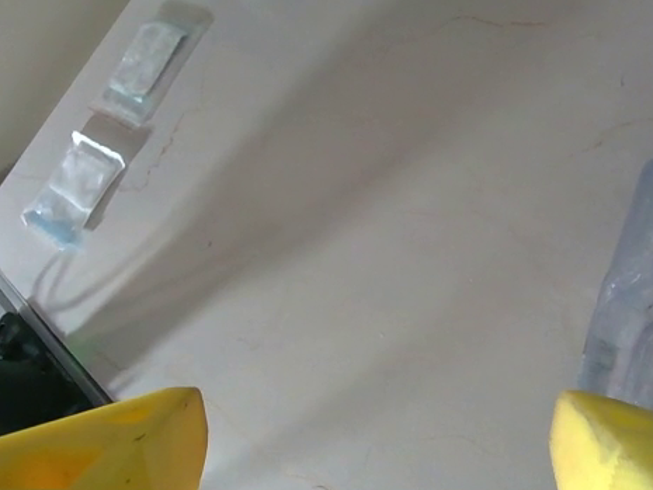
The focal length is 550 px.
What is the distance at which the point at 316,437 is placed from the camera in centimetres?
37.3

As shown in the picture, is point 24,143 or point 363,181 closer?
point 363,181

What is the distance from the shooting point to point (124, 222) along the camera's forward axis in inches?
20.72

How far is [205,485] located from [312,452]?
3.47 inches

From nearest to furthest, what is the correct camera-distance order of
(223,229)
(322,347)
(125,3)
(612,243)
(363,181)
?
1. (612,243)
2. (322,347)
3. (363,181)
4. (223,229)
5. (125,3)

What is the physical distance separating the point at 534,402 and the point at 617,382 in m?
0.062

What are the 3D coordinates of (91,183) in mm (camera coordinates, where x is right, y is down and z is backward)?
(-230, -61, -560)

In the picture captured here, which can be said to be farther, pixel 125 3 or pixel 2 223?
pixel 125 3

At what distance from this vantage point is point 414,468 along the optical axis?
13.24 inches

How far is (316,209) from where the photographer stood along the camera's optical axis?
42.9 cm

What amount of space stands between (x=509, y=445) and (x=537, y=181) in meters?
0.165

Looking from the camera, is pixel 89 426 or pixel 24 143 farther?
pixel 24 143

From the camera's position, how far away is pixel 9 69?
65.0 centimetres

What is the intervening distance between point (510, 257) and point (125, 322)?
0.326 meters

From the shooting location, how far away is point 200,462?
0.097 m

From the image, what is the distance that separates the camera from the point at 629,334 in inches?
10.31

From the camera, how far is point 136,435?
0.076 metres

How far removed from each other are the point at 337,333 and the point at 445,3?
27.6cm

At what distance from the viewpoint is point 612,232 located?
0.321 metres

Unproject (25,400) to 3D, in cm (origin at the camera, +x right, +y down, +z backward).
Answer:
(-23.6, 12.3, -45.9)

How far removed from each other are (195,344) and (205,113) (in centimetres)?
21.7

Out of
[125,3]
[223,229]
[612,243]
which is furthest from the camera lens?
[125,3]

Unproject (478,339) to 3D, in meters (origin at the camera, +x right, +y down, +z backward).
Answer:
(0.095, 0.059, -0.341)
